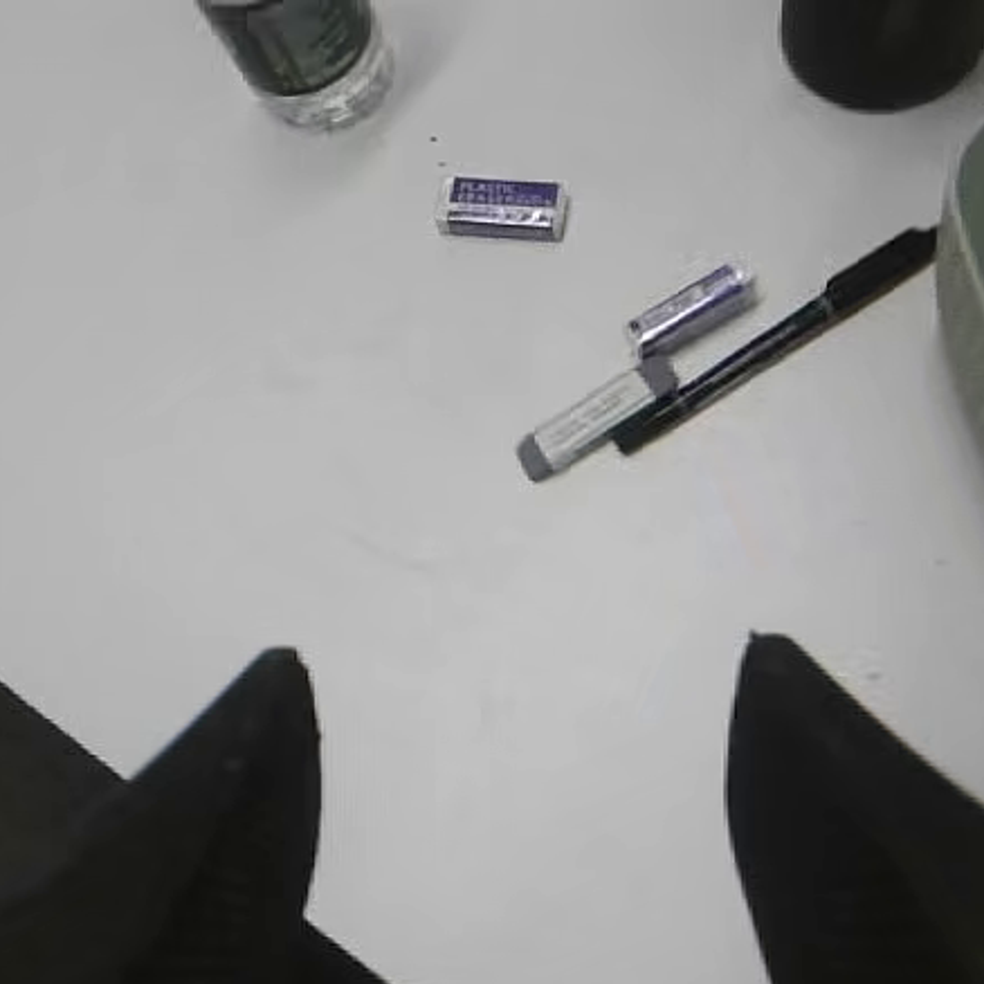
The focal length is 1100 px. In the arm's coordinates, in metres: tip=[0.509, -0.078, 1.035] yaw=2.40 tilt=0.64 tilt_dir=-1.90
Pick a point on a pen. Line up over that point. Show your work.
Pen: at (780, 338)
Spot straight below the gripper: (738, 690)
Gap right in the image: about 0.018 m
Gap up in the image: about 0.121 m
Image right, in the arm's axes = (cos(yaw), sin(yaw)) = (cos(2.40), sin(2.40)) = (-0.737, 0.675)
Image up, in the arm's axes = (-sin(yaw), cos(yaw)) = (-0.675, -0.737)
Move = gap right * image right + gap up * image up = 0.018 * (-0.737, 0.675) + 0.121 * (-0.675, -0.737) = (-0.095, -0.077) m
Target = tip + move = (0.509, -0.078) + (-0.095, -0.077) = (0.414, -0.155) m
Length of the move = sqrt((-0.095)^2 + (-0.077)^2) = 0.122 m
Lined up before moving (within 0.02 m)? 0.122 >= 0.02, so no
